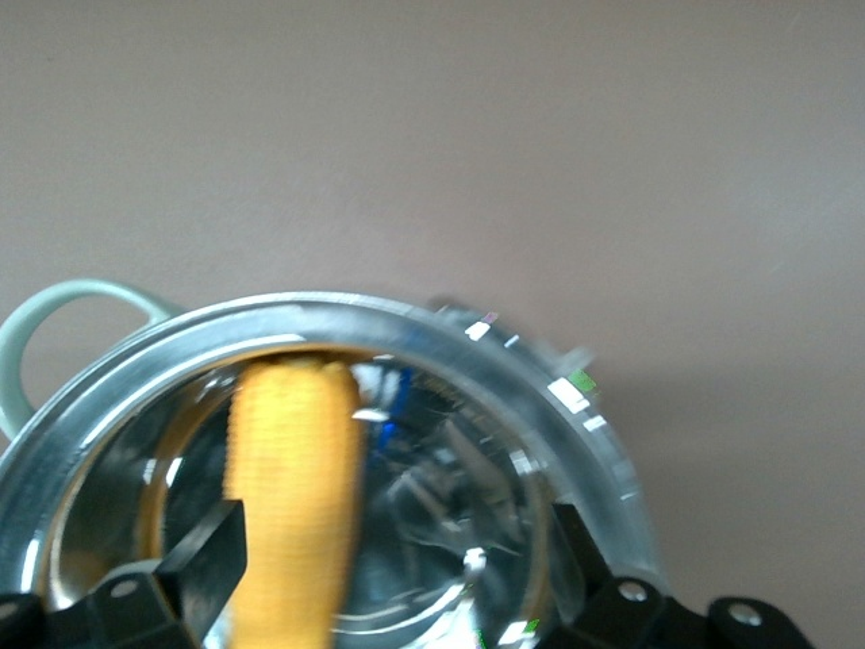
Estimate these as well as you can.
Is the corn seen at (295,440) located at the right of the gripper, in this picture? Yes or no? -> no
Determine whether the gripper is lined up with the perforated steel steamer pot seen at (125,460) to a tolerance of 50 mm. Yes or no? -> no
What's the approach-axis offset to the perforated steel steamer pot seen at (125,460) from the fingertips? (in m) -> That'd be 0.042 m.
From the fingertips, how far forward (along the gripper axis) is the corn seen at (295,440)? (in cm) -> 4.1 cm in the pointing direction.
